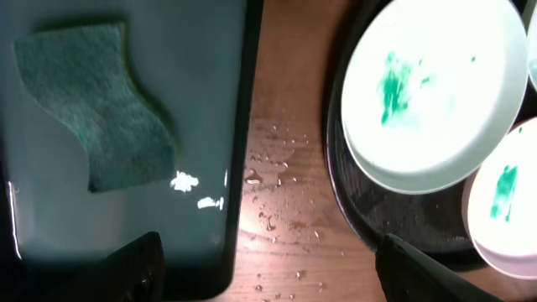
1. What's the fingertip-to-target distance if the target is the green sponge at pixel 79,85?
170mm
2. How far forward along the approach axis does the white plate at pixel 439,49 sit relative to the gripper's fingertips?
189mm
3. left/right + up/down from the gripper's centerline to the white plate at pixel 439,49
right by 153mm, up by 47mm
4. What is the projected distance from the fingertips to the tray at pixel 193,37 along the approach direction?
151mm
